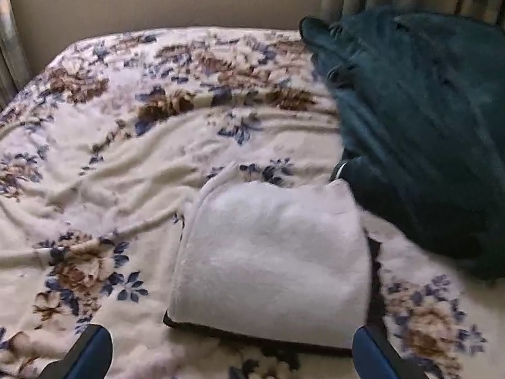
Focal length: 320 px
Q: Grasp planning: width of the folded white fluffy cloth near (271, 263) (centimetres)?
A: 25.5
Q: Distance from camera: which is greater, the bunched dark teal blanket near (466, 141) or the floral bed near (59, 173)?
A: floral bed
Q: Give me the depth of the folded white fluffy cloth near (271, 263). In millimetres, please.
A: 387
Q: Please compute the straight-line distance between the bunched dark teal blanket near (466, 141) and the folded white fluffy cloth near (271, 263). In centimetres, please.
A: 45.1
